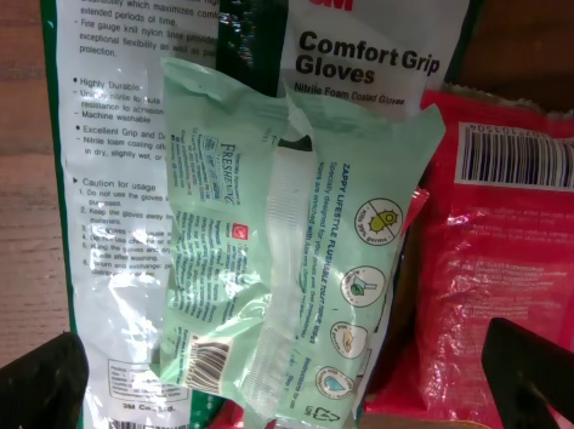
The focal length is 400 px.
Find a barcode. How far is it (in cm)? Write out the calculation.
Pixel: (515, 158)
Opposite edges: (527, 187), (531, 132)
Span in the image = √((531 − 527)² + (187 − 132)²) = 55 px
Real span ≈ 1.8 cm
Distance = focal length × real span ÷ span in the image = 400 × 1.8 ÷ 55 = 13.1 cm
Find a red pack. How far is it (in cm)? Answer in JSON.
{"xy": [544, 238], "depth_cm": 12.8}
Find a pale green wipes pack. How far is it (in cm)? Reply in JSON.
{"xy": [291, 211], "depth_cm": 11.2}
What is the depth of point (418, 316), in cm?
15.4
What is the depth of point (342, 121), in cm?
10.9
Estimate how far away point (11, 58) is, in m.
0.130
